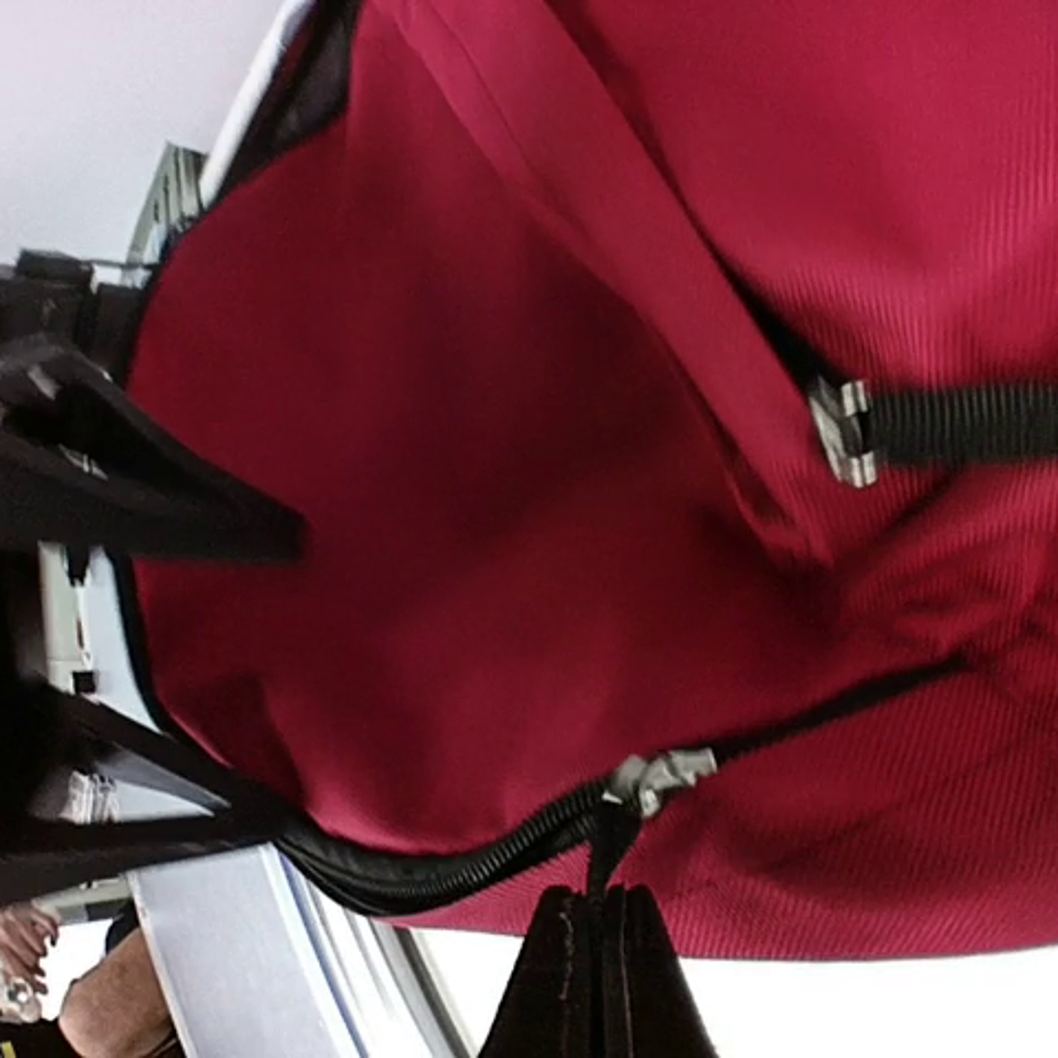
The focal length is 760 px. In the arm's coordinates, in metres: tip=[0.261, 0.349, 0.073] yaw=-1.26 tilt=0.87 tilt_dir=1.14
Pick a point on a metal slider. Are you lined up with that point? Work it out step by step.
Metal slider: at (653, 776)
Spot straight below the gripper: (743, 853)
Offset right in the picture ~ -0.015 m
Offset up in the picture ~ 0.012 m
Picture right, in the arm's axes = (cos(yaw), sin(yaw)) = (cos(-1.26), sin(-1.26)) = (0.306, -0.952)
Picture up, in the arm's axes = (-sin(yaw), cos(yaw)) = (0.952, 0.306)
Move = offset right * picture right + offset up * picture up = -0.015 * (0.306, -0.952) + 0.012 * (0.952, 0.306) = (0.007, 0.018) m
New position = tip + move = (0.261, 0.349) + (0.007, 0.018) = (0.268, 0.367) m
Length of the move = sqrt(0.007**2 + 0.018**2) = 0.019 m
Lined up (within 0.02 m)? 0.019 < 0.02, so yes
